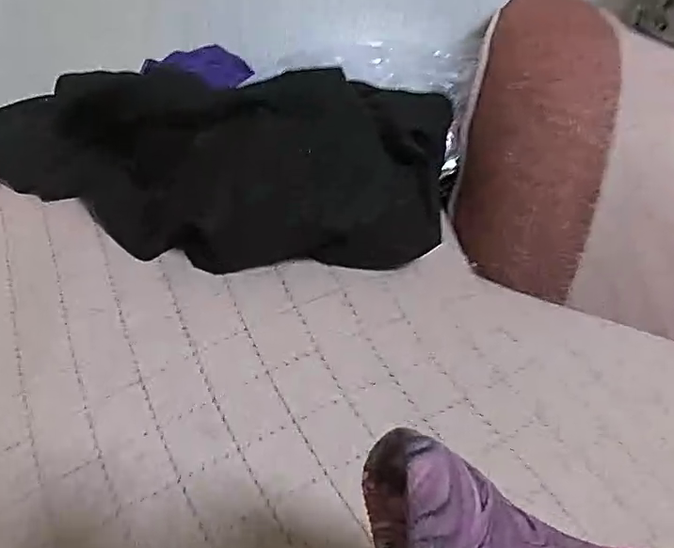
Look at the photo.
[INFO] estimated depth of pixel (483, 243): 456 millimeters.
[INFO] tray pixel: Not in this picture.
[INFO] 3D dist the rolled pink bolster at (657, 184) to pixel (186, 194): 338 millimeters.
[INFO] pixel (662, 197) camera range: 397 millimeters.
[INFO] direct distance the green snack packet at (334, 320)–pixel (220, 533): No green snack packet in view.
